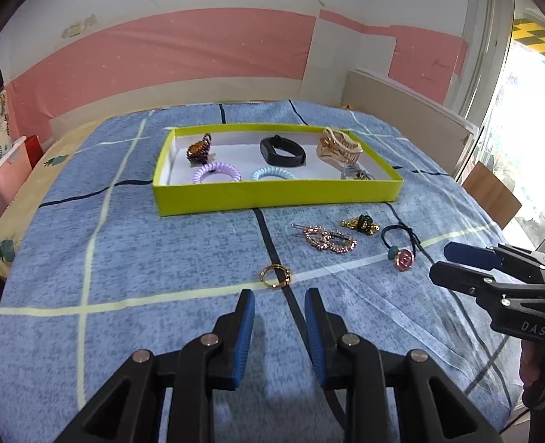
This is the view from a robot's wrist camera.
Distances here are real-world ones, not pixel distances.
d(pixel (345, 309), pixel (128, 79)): 1509 mm.
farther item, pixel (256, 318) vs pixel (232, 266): Pixel (232, 266).
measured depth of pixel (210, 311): 141 mm.
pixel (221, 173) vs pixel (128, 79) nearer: Pixel (221, 173).
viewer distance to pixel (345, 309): 152 mm.
